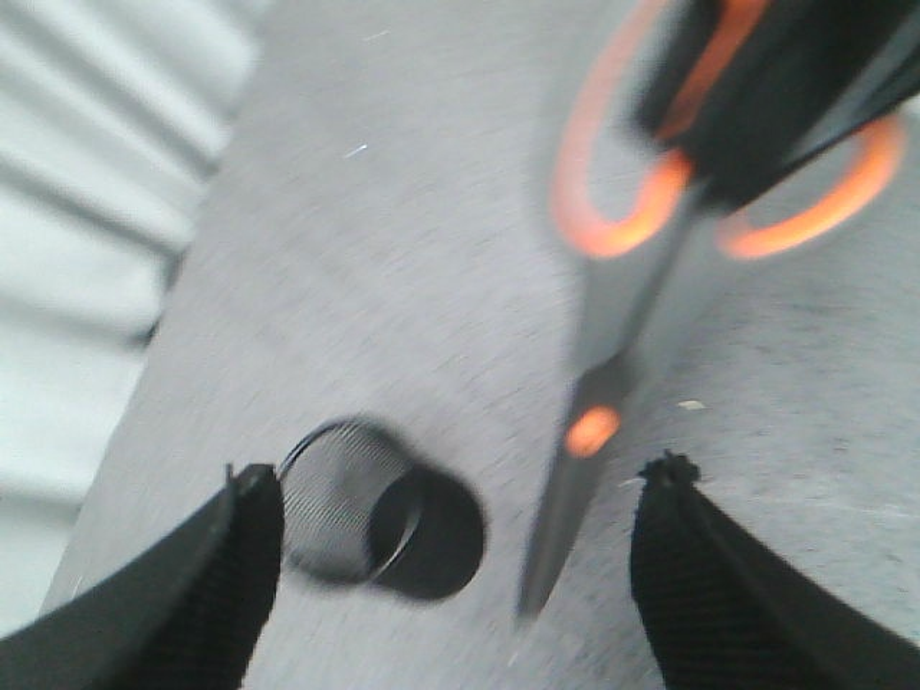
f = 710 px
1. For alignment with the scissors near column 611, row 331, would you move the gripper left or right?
Right
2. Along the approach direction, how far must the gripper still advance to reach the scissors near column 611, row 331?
8.7 centimetres
